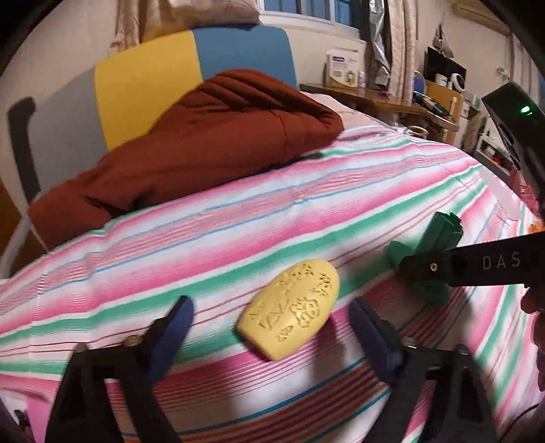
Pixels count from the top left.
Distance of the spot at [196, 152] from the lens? Estimated at 21.1 cm.
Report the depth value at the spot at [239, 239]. I'd say 17.9 cm.
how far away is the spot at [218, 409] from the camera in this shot That's 8.8 cm.
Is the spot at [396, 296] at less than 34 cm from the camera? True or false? True.
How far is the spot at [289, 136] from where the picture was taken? It's roughly 22.3 cm from the lens.
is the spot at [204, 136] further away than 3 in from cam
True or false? True.
